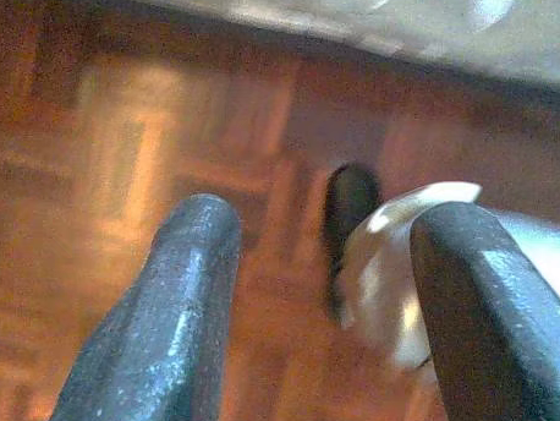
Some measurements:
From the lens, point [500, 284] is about 69 millimetres away.
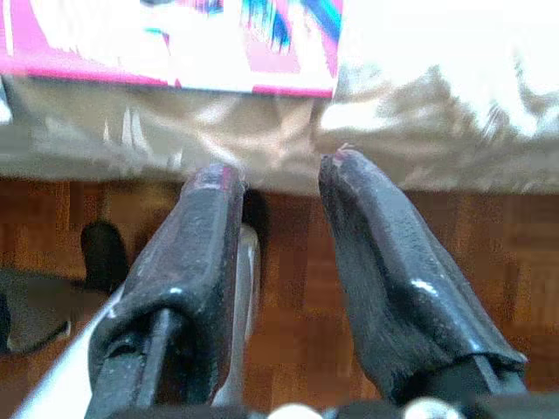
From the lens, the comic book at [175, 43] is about 216 millimetres away.
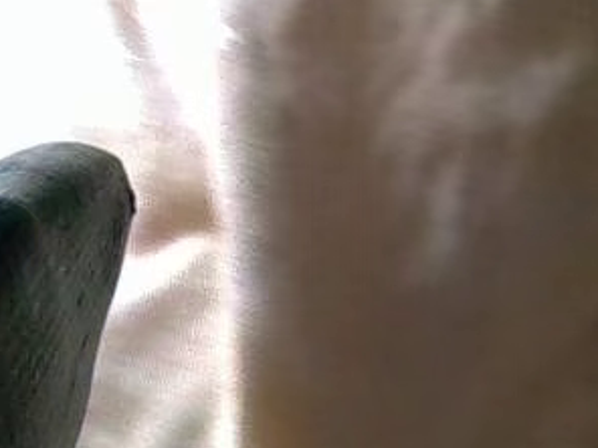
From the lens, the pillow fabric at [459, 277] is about 122 millimetres away.
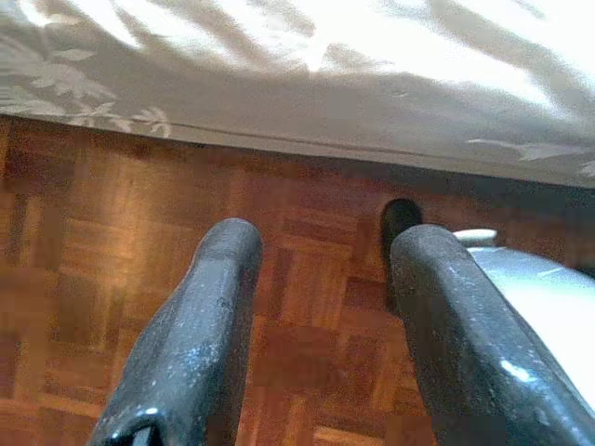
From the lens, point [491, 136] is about 283 millimetres away.
